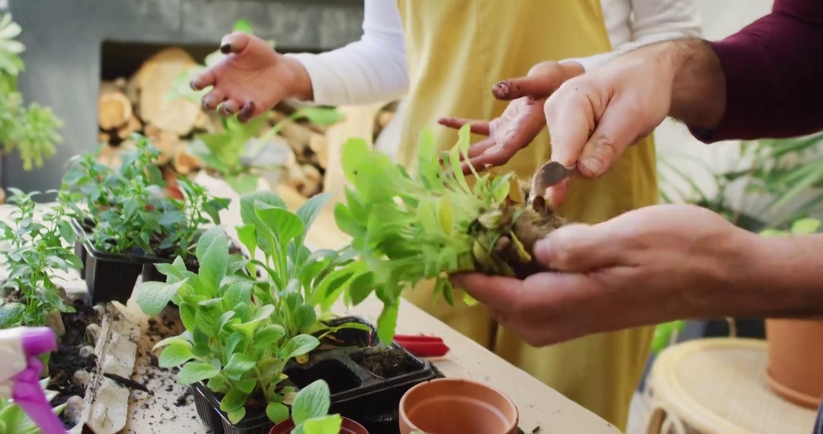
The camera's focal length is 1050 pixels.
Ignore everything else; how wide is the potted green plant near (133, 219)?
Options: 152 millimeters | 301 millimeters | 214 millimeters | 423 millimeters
152 millimeters

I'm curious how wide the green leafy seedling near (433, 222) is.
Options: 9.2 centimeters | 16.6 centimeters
16.6 centimeters

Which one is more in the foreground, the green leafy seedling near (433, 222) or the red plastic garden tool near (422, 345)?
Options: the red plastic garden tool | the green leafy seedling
the green leafy seedling

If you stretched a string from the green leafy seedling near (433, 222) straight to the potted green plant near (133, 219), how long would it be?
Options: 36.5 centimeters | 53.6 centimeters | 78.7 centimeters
36.5 centimeters

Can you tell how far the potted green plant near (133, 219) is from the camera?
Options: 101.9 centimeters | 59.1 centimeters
101.9 centimeters

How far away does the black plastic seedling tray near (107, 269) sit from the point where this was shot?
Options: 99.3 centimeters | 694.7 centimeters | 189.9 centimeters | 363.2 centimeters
99.3 centimeters

